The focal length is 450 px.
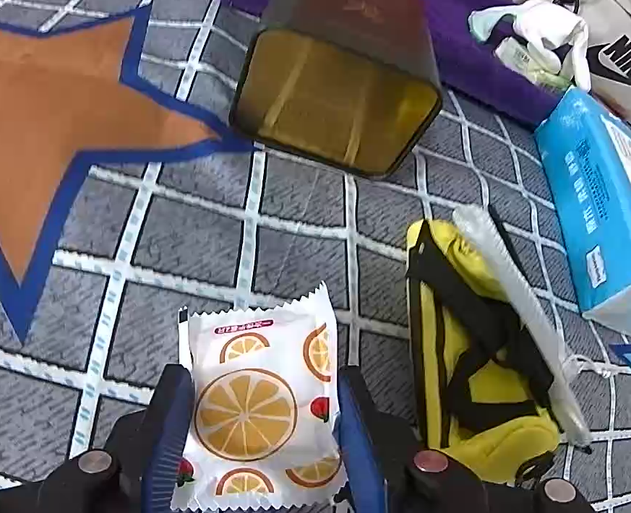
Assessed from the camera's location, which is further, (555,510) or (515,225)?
(515,225)

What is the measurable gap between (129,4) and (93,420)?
0.228m

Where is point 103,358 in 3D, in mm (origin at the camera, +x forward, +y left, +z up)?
(125, 66, -32)

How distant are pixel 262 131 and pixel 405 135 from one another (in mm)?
64

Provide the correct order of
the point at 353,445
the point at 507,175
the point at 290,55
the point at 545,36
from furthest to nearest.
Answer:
the point at 545,36
the point at 507,175
the point at 290,55
the point at 353,445

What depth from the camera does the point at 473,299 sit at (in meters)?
0.171

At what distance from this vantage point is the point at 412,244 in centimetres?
17.5

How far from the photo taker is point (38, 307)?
0.405ft

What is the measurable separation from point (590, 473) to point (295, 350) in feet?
0.611

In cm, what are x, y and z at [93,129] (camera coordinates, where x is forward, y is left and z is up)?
(16.4, 9.1, 5.4)

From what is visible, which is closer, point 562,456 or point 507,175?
point 562,456

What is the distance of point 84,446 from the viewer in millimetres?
110

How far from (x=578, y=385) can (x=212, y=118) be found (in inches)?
8.96

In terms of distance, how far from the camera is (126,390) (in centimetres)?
12.4

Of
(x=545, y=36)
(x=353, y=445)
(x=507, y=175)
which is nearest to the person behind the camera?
(x=353, y=445)

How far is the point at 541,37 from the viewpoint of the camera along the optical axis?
1.042 ft

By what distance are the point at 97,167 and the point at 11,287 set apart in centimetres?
5.9

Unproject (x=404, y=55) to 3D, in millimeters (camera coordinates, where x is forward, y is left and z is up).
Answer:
(166, -38, 81)

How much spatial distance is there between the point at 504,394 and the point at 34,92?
0.785 ft

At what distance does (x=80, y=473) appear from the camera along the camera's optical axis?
0.215 feet

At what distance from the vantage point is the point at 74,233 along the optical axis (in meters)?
0.140

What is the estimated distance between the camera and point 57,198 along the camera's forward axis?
14.3 cm

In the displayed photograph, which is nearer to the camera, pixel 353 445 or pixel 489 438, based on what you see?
pixel 353 445
